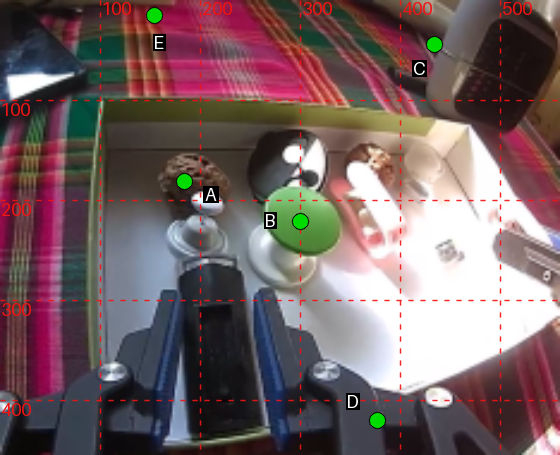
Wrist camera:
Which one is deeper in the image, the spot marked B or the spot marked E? The spot marked E.
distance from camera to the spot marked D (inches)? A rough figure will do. Approximately 3 inches.
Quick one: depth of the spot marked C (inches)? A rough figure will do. Approximately 17 inches.
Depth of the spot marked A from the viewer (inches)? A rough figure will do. Approximately 6 inches.
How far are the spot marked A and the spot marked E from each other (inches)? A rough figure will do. Approximately 8 inches.
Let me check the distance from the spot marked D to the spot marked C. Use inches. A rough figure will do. Approximately 19 inches.
